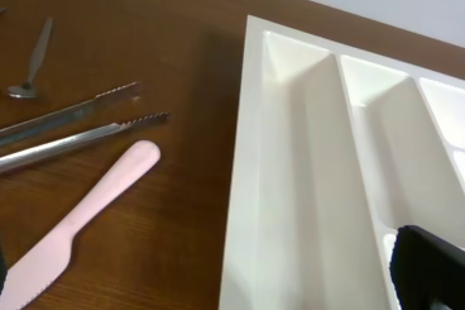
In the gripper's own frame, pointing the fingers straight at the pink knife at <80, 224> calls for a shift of 7 centimeters to the left and 10 centimeters down.
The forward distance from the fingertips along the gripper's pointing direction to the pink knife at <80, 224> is 12 centimeters.
